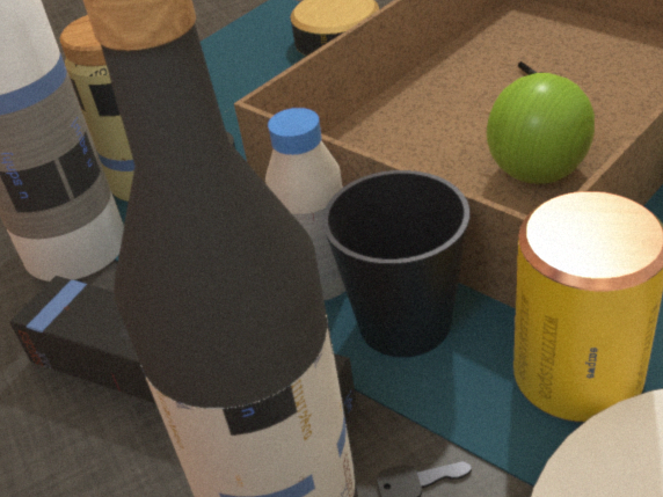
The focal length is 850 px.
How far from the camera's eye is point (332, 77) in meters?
0.688

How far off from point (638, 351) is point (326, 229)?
17.9 centimetres

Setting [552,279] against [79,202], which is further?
[79,202]

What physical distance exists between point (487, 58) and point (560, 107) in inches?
8.46

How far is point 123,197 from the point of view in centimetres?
66.3

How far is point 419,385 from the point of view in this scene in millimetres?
500

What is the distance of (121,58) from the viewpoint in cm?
24.8

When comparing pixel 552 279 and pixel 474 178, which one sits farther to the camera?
pixel 474 178

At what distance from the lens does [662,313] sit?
51.9 centimetres

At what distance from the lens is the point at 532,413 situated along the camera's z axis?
47.5 cm

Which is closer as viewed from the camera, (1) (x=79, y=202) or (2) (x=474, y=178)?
(1) (x=79, y=202)

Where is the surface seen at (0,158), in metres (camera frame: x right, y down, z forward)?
(-0.207, -0.057, 0.540)

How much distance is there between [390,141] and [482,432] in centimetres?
29.3

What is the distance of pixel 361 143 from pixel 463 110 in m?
0.093

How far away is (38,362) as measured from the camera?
1.802ft

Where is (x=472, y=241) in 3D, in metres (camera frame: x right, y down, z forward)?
(0.088, -0.004, 0.528)

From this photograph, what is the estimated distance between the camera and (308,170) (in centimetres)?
50.3
